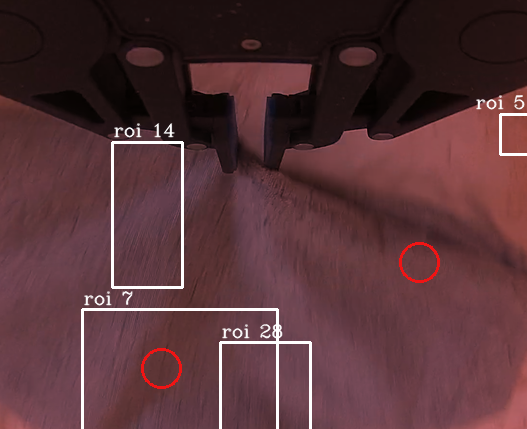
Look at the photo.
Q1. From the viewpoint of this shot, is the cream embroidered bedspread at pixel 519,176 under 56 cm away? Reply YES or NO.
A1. YES

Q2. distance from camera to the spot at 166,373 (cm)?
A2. Roughly 18.6 cm.

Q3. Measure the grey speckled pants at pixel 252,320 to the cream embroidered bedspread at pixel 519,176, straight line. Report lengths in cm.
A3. approx 23.8 cm

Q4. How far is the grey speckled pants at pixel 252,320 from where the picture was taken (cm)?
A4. I'd estimate 18.6 cm.

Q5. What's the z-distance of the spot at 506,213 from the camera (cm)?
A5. Depth: 24.3 cm.

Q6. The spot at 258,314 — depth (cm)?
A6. 18.5 cm, roughly.

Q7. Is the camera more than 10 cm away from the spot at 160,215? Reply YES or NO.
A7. YES

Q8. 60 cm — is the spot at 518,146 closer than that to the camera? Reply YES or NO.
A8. YES

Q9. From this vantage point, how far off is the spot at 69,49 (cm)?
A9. The depth is 5.5 cm.

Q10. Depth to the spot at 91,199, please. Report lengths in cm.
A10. 16.4 cm.

